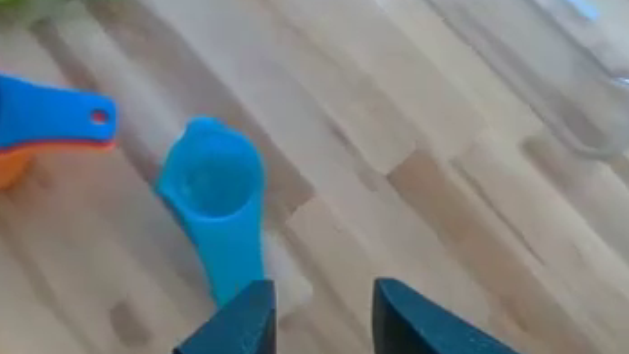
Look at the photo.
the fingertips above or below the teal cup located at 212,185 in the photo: Below.
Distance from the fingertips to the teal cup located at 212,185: 28.9 cm.
